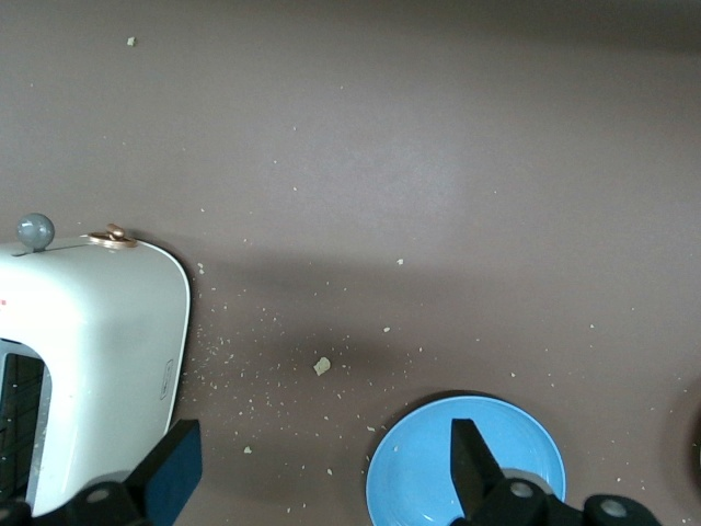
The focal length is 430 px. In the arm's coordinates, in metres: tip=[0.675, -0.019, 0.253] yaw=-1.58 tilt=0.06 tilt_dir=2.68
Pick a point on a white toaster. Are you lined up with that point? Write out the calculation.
White toaster: pixel (99, 351)
Where the gripper would land: (350, 293)
Offset right in the image ≈ -0.161 m
Offset up in the image ≈ -0.006 m
Image right, in the arm's axes = (cos(yaw), sin(yaw)) = (cos(-1.58), sin(-1.58)) = (-0.009, -1.000)
Image up, in the arm's axes = (-sin(yaw), cos(yaw)) = (1.000, -0.009)
Move = offset right · image right + offset up · image up = -0.161 · (-0.009, -1.000) + (-0.006) · (1.000, -0.009) = (-0.005, 0.161) m
New position = tip + move = (0.675, -0.019) + (-0.005, 0.161) = (0.670, 0.142) m
Distance to move = √((-0.005)² + 0.161²) = 0.161 m
Lined up (within 0.02 m)? 0.161 ≥ 0.02, so no
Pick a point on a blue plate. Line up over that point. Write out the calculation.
Blue plate: pixel (415, 470)
Where the gripper would land: (350, 293)
Offset right in the image ≈ 0.064 m
Offset up in the image ≈ -0.186 m
Image right, in the arm's axes = (cos(yaw), sin(yaw)) = (cos(-1.58), sin(-1.58)) = (-0.009, -1.000)
Image up, in the arm's axes = (-sin(yaw), cos(yaw)) = (1.000, -0.009)
Move = offset right · image right + offset up · image up = 0.064 · (-0.009, -1.000) + (-0.186) · (1.000, -0.009) = (-0.187, -0.062) m
New position = tip + move = (0.675, -0.019) + (-0.187, -0.062) = (0.488, -0.081) m
Distance to move = √((-0.187)² + (-0.062)²) = 0.197 m
Lined up before moving (within 0.02 m)? 0.197 ≥ 0.02, so no
